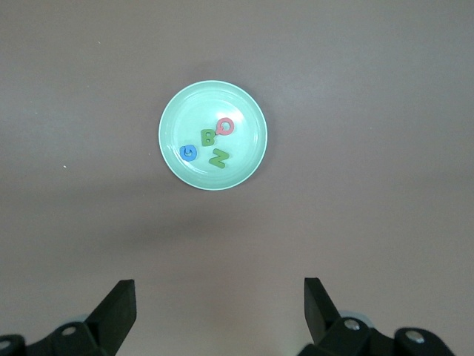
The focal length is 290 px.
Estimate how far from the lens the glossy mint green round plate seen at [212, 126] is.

Roughly 21.1 inches

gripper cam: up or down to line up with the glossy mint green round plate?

Up

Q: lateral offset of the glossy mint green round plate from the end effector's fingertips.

Left: 1.3 inches

